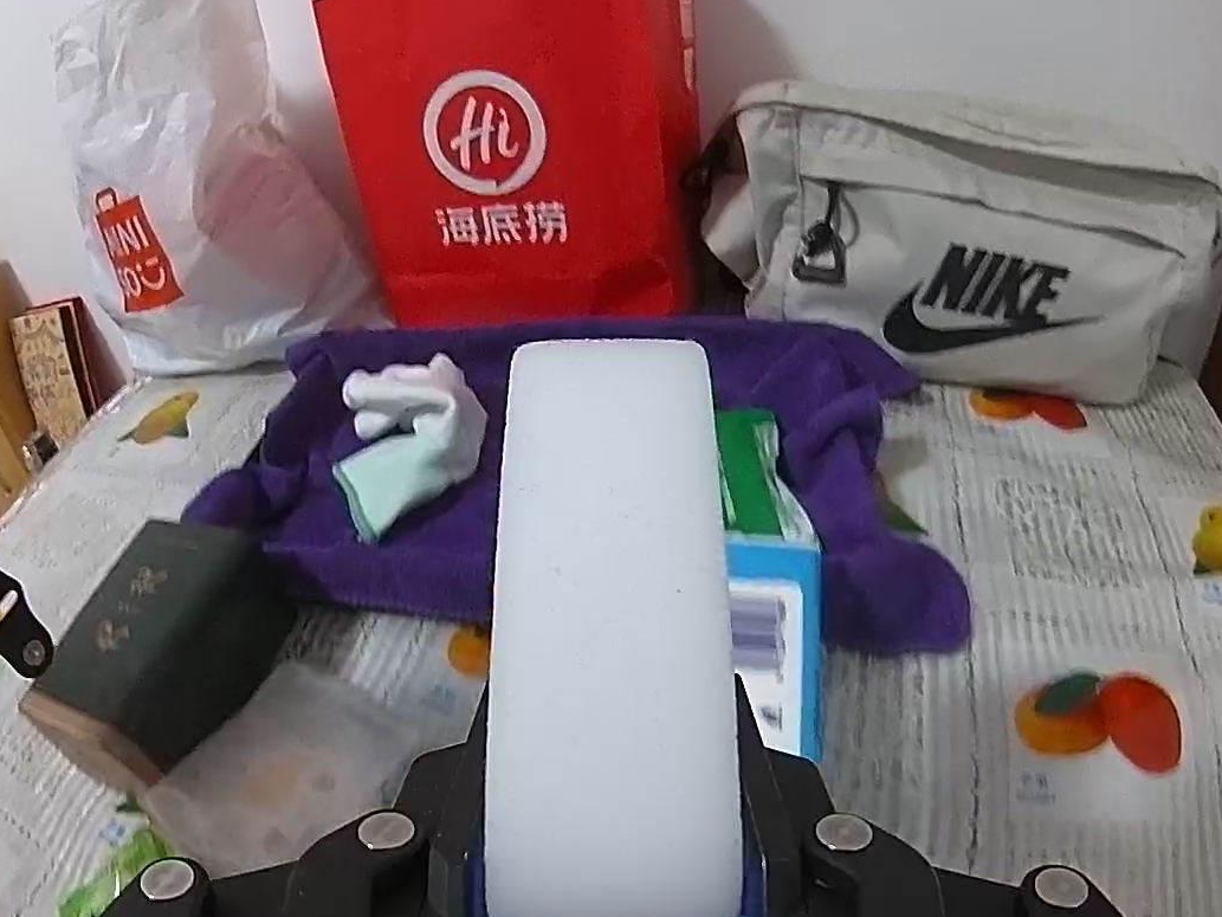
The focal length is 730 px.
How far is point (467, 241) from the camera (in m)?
0.471
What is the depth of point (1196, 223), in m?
0.335
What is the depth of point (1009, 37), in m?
0.391
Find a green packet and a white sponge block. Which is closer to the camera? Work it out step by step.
Green packet: pixel (136, 843), depth ≈ 21.8 cm
White sponge block: pixel (609, 806), depth ≈ 7.8 cm
Depths: 7.8 < 21.8
Closer to the camera: white sponge block
